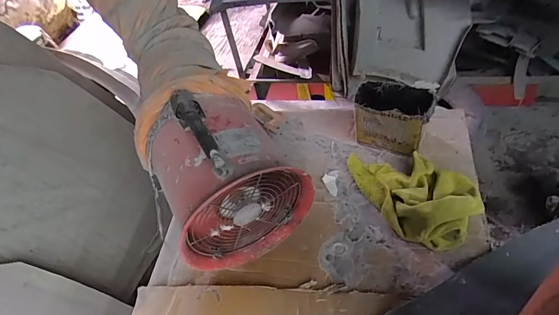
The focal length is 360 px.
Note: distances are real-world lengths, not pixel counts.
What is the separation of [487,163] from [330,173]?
1.133 m

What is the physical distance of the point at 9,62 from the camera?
4.857 feet

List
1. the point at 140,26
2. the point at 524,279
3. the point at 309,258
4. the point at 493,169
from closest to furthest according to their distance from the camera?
1. the point at 524,279
2. the point at 309,258
3. the point at 140,26
4. the point at 493,169

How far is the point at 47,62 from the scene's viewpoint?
5.350 ft

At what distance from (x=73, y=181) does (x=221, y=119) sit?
3.100 feet

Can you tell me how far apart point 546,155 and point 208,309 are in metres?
1.656

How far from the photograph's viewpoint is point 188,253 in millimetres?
665

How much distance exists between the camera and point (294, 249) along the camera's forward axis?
0.827 m

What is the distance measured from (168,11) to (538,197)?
62.10 inches

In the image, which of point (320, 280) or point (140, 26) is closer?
point (320, 280)

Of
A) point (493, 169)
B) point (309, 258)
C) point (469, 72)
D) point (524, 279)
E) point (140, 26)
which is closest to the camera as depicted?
point (524, 279)

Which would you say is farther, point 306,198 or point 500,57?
point 500,57

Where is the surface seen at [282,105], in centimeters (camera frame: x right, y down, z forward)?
(1.6, -31.7, 216.9)

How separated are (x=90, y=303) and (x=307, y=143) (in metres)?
0.886

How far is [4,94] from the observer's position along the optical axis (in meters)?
1.380

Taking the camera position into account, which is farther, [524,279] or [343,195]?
[343,195]

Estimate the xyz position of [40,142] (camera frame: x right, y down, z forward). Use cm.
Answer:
(-88.9, -5.5, 133.3)

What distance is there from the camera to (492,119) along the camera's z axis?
1.722 metres

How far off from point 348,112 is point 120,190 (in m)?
0.991

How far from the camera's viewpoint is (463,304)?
0.666 m

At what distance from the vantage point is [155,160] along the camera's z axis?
2.455ft

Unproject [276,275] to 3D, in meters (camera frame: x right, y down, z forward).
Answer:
(-0.006, 0.266, 0.806)

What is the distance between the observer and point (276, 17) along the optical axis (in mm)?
2070
